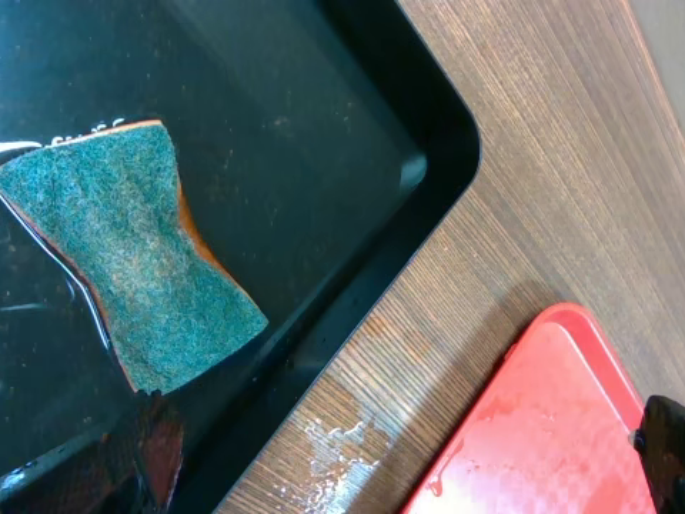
- How far do I shift left or right to line up with the glossy black tray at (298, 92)?
- Left by 5.1 centimetres.
- Forward distance along the tool axis, fingertips to the green-topped sponge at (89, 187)?
- 7.0 centimetres.
- Give the horizontal offset in the image from the fingertips to the green-topped sponge.
- Left by 10.1 centimetres.
- In gripper-forward terms, how far away is the glossy black tray from the tips?
- 15.8 centimetres.
- Looking through the wrist camera, do I go up or down to face the glossy black tray head-on?
- Up.
- Up or down, going by the wrist camera, to point the end effector at the green-topped sponge?
- Up.
